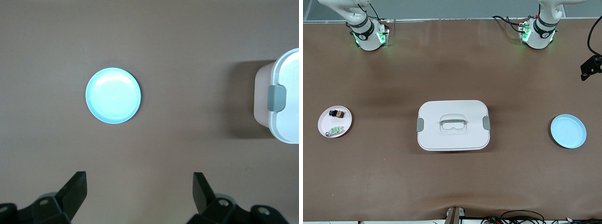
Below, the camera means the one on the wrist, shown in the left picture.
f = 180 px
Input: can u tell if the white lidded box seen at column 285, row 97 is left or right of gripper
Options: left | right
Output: right
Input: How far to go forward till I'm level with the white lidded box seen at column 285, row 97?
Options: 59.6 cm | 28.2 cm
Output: 28.2 cm
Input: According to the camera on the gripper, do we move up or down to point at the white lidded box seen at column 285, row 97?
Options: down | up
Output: up
